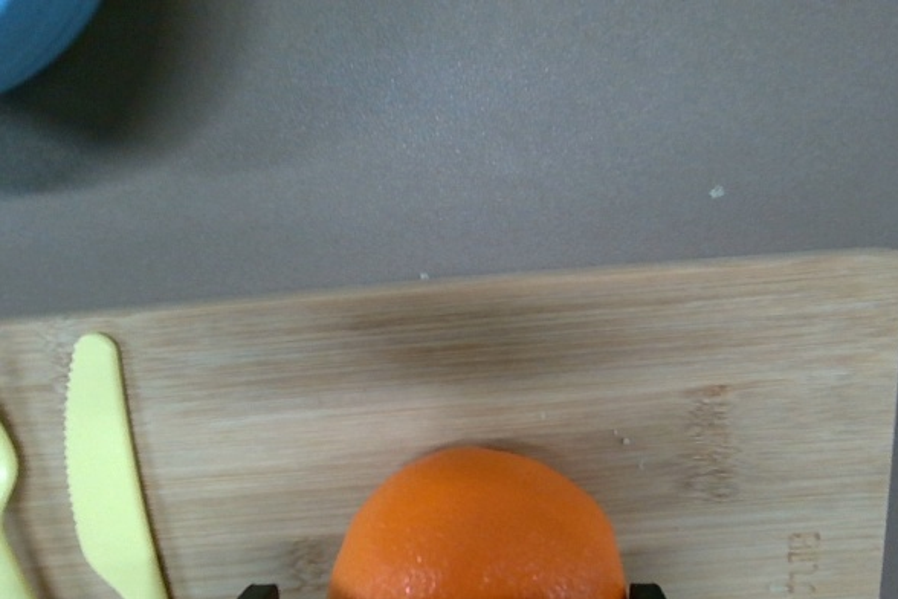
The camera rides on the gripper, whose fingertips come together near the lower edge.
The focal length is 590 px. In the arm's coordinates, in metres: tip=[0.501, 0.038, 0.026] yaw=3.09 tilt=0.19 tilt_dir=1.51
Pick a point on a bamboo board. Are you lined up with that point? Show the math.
Bamboo board: pixel (735, 398)
Going straight down, the gripper lands at: (456, 597)
Gap right in the picture ≈ 0.082 m
Gap up in the picture ≈ 0.049 m
Picture right, in the arm's axes = (cos(yaw), sin(yaw)) = (cos(3.09), sin(3.09)) = (-0.999, 0.052)
Picture up, in the arm's axes = (-sin(yaw), cos(yaw)) = (-0.052, -0.999)
Move = gap right * picture right + gap up * picture up = 0.082 * (-0.999, 0.052) + 0.049 * (-0.052, -0.999) = (-0.084, -0.045) m
New position = tip + move = (0.501, 0.038) + (-0.084, -0.045) = (0.417, -0.007) m
Length of the move = sqrt((-0.084)^2 + (-0.045)^2) = 0.095 m
Lined up (within 0.02 m)? 0.095 >= 0.02, so no
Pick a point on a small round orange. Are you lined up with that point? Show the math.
Small round orange: pixel (477, 589)
Going straight down, the gripper lands at: (456, 597)
Gap right in the picture ≈ 0.008 m
Gap up in the picture ≈ 0.025 m
Picture right, in the arm's axes = (cos(yaw), sin(yaw)) = (cos(3.09), sin(3.09)) = (-0.999, 0.052)
Picture up, in the arm's axes = (-sin(yaw), cos(yaw)) = (-0.052, -0.999)
Move = gap right * picture right + gap up * picture up = 0.008 * (-0.999, 0.052) + 0.025 * (-0.052, -0.999) = (-0.009, -0.025) m
New position = tip + move = (0.501, 0.038) + (-0.009, -0.025) = (0.492, 0.013) m
Length of the move = sqrt((-0.009)^2 + (-0.025)^2) = 0.027 m
Lined up (within 0.02 m)? 0.027 >= 0.02, so no
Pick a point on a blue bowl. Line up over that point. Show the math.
Blue bowl: pixel (32, 34)
Going straight down, the gripper lands at: (456, 597)
Gap right in the picture ≈ -0.081 m
Gap up in the picture ≈ 0.140 m
Picture right, in the arm's axes = (cos(yaw), sin(yaw)) = (cos(3.09), sin(3.09)) = (-0.999, 0.052)
Picture up, in the arm's axes = (-sin(yaw), cos(yaw)) = (-0.052, -0.999)
Move = gap right * picture right + gap up * picture up = -0.081 * (-0.999, 0.052) + 0.140 * (-0.052, -0.999) = (0.074, -0.144) m
New position = tip + move = (0.501, 0.038) + (0.074, -0.144) = (0.575, -0.106) m
Length of the move = sqrt(0.074^2 + (-0.144)^2) = 0.162 m
Lined up already (within 0.02 m)? 0.162 >= 0.02, so no
